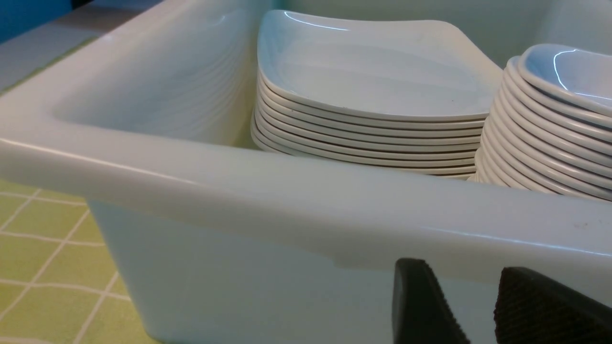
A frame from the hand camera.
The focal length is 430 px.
The distance between the lens and pixel (563, 216) is 12 centimetres.
Going straight from pixel (490, 275) to pixel (573, 320) covers 3 centimetres.
Checking pixel (573, 320) against pixel (490, 275), the one with less depth is pixel (573, 320).
The camera sees pixel (505, 100) at a depth of 25 centimetres.
Of the two, pixel (534, 286) and pixel (347, 313), the farther is pixel (347, 313).
In the real scene, pixel (347, 313) and pixel (505, 100) are separated by 16 centimetres, point to point.
